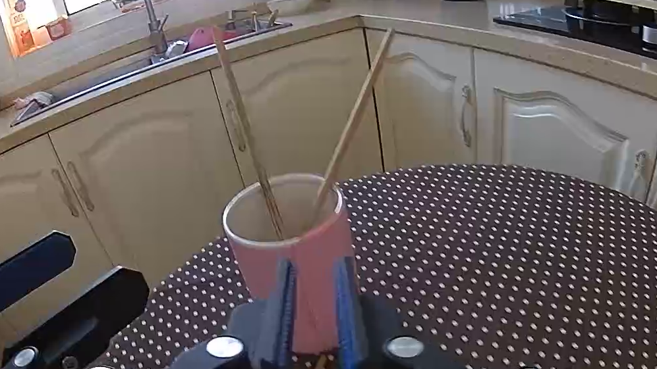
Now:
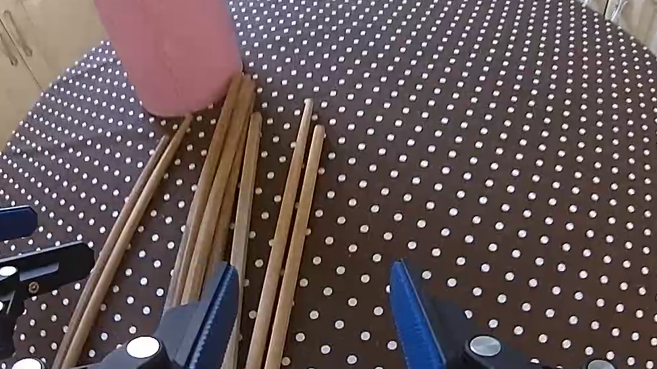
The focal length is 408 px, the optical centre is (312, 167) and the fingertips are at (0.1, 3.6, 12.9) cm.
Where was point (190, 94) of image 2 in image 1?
[324, 340]
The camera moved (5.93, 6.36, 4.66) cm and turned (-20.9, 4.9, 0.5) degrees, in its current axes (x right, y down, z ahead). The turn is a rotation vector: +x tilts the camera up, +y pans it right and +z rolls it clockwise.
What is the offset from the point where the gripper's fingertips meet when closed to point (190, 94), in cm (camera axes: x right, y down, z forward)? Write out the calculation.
In image 1: (324, 340)
Lens distortion: small
Without the rotation = (324, 340) rotated by (20.9, -4.9, -0.5) degrees = (290, 182)
Parallax in x = 290 − 190 = 100 px
Pixels from centre = 290 − 312 = -22 px
Depth = (focal length × move right − pixels from centre × move ahead) ÷ parallax = (408 × 5.93 − (-22) × 4.66) ÷ 100 = (2419.44 − (-102.52)) ÷ 100 = 2521.96 ÷ 100 = 25.2 cm
Right of the camera ≈ -7.9 cm
Down from the camera ≈ -4.7 cm
Offset = (right, down, depth) − fingertips = (-7.9, -4.7, 25.2) − (0.1, 3.6, 12.9) = (-8.0, -8.3, 12.3) cm
Between the fingers? no
